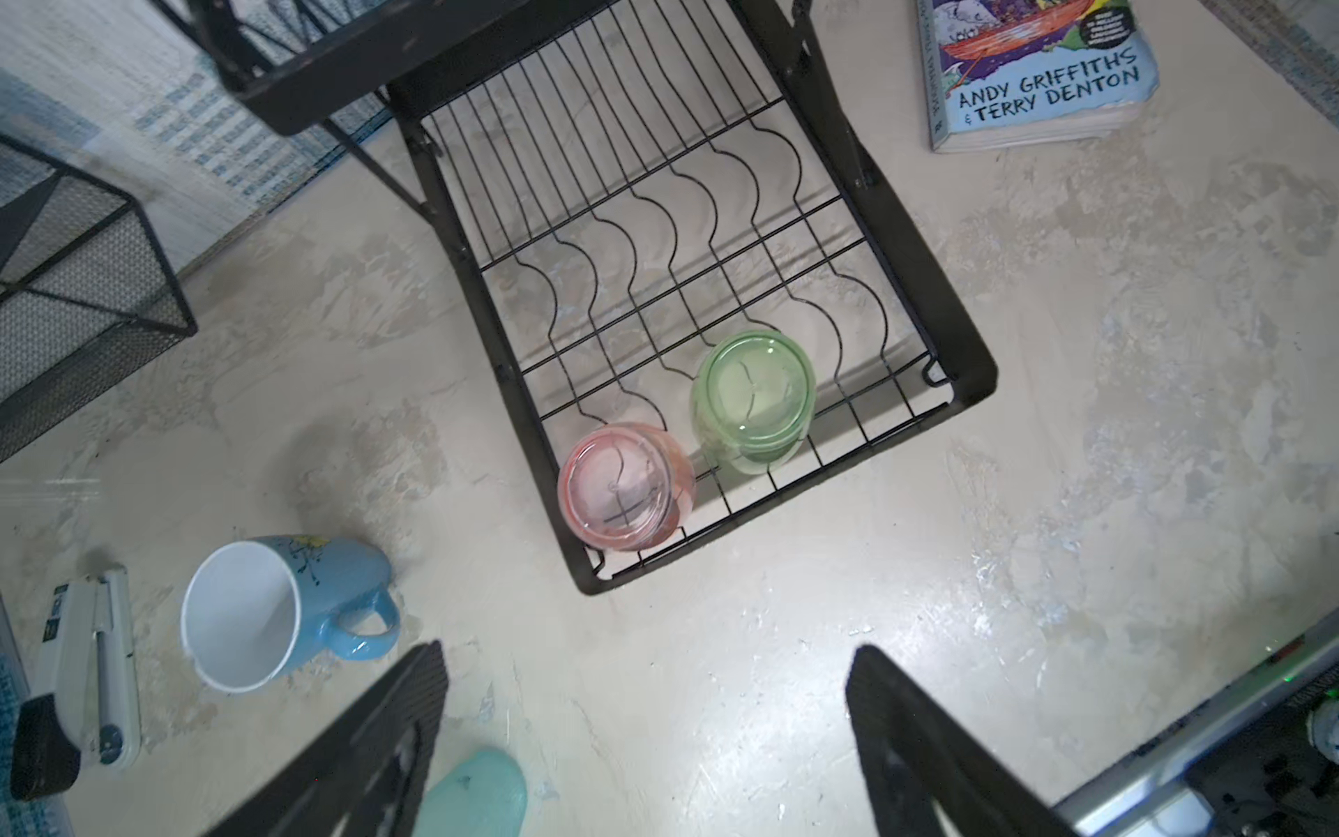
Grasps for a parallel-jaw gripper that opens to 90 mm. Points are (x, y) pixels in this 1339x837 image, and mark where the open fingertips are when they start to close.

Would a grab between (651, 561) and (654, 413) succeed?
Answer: Yes

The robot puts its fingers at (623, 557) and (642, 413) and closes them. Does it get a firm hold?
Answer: Yes

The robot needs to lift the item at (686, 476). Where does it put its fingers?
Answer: [[621, 410], [643, 567]]

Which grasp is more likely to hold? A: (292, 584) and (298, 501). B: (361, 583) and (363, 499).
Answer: A

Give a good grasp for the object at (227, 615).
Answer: [[265, 534], [307, 671]]

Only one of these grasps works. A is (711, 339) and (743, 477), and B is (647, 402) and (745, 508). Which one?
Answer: A

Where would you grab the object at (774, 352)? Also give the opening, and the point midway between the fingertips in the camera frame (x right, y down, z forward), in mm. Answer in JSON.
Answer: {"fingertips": [[688, 365], [822, 439]], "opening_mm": 88, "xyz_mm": [63, -3, 279]}

